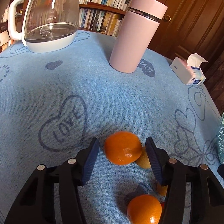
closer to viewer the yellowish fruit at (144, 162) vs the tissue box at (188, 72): The yellowish fruit
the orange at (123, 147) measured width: 4.0 cm
